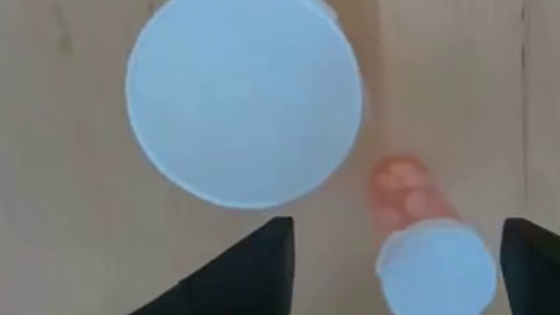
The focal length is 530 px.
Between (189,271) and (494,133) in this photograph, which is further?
(189,271)

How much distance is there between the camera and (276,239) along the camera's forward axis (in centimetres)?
9.2

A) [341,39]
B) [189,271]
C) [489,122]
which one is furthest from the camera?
[189,271]

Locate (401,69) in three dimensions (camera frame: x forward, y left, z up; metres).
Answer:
(0.162, -0.039, 0.028)

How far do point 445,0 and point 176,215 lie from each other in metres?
0.11

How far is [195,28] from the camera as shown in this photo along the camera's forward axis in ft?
0.32

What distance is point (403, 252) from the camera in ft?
0.36

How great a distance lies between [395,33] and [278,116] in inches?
2.97

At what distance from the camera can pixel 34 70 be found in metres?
0.17

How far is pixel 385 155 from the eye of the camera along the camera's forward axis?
6.69 inches

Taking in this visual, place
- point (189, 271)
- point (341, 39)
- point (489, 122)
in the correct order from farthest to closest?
point (189, 271) → point (489, 122) → point (341, 39)

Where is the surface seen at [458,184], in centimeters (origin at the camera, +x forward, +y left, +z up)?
(17.1, -6.0, -0.9)

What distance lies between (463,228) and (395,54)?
70 mm

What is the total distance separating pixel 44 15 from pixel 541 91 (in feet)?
0.51

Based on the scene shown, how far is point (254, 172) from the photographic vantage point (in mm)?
103

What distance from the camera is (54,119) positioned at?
17.4cm

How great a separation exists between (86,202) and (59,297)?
3.8cm

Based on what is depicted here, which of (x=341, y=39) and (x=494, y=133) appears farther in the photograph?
(x=494, y=133)

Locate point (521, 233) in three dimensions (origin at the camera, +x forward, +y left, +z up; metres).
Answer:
(0.092, -0.045, -0.014)

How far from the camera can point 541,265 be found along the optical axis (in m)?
0.08

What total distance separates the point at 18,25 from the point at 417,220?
13.1 centimetres

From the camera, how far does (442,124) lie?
6.52 inches

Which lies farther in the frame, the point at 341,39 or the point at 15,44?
the point at 15,44
